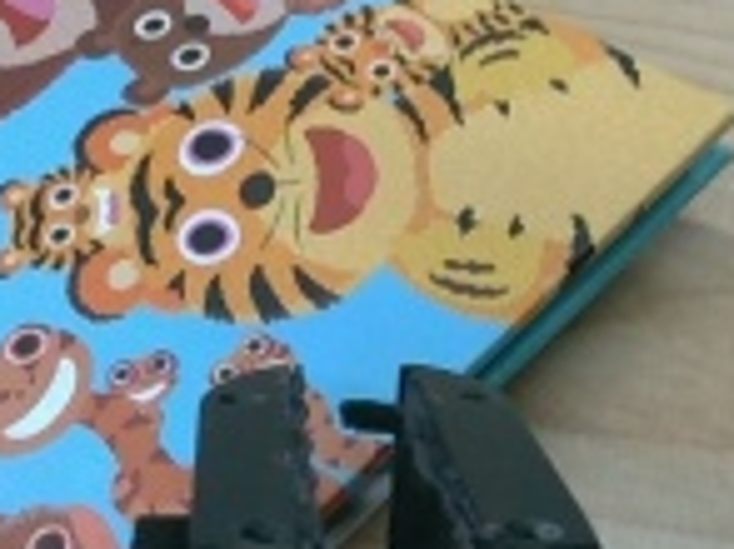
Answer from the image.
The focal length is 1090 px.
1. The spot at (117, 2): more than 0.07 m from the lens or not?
yes
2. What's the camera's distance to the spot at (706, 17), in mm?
180
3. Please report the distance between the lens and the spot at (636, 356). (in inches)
5.7
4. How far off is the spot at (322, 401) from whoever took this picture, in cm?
11.5
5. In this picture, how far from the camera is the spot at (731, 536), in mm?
127
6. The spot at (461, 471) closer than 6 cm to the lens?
no
